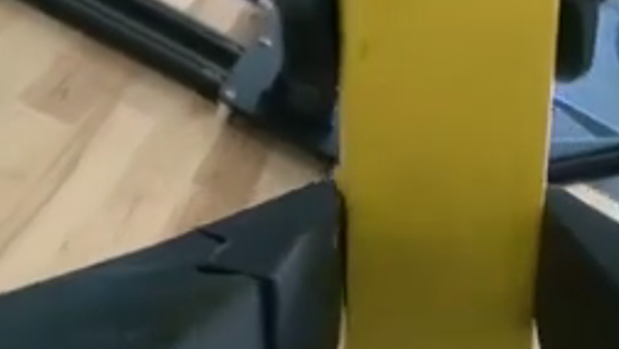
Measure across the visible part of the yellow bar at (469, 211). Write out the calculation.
Actual size ≈ 2.4 cm
Endpoints: (344, 209), (540, 213)
Size in the image = sqrt((540 - 344)^2 + (213 - 209)^2) = 196 px
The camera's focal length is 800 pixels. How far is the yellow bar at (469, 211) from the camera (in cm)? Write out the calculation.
Distance from the camera = focal length * actual size / size in the image = 800 * 2.4 / 196 = 9.8 cm
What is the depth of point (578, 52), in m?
0.122
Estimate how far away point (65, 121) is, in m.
0.546
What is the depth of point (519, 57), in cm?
9.6
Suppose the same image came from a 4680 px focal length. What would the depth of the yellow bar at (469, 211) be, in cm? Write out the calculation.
Distance from the camera = focal length * actual size / size in the image = 4680 * 2.4 / 196 = 57.3 cm
